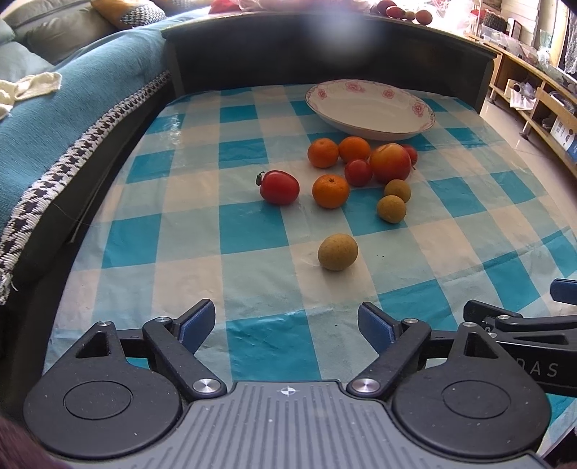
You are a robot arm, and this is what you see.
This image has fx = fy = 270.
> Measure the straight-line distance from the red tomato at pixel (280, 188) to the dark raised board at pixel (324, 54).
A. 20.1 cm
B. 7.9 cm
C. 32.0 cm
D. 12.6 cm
C. 32.0 cm
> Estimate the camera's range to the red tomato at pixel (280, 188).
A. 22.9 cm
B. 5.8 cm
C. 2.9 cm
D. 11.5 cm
A. 22.9 cm
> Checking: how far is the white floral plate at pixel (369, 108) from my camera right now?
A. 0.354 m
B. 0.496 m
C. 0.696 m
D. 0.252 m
A. 0.354 m
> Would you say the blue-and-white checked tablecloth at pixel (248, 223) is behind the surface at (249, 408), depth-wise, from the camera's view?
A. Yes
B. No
A. Yes
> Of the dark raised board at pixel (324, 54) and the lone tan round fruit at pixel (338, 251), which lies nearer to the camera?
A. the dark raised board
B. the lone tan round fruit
B. the lone tan round fruit
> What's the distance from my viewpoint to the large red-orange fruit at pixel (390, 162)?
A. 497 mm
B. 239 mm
B. 239 mm
